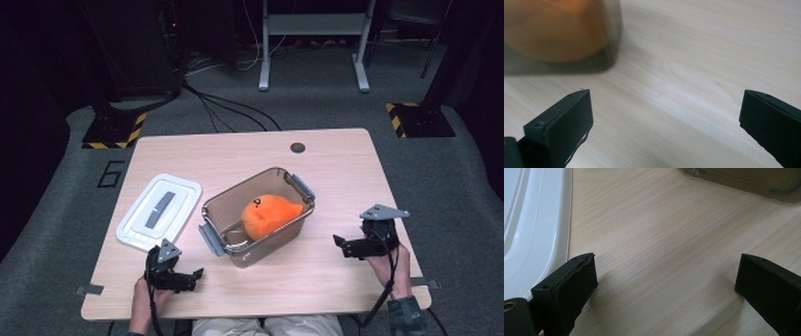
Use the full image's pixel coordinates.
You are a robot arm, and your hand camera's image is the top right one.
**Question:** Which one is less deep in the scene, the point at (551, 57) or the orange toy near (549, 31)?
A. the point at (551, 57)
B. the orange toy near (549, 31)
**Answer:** B

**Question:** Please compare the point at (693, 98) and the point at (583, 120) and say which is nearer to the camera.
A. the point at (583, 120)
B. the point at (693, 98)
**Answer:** A

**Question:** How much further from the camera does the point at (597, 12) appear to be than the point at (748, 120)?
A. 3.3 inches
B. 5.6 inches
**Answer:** A

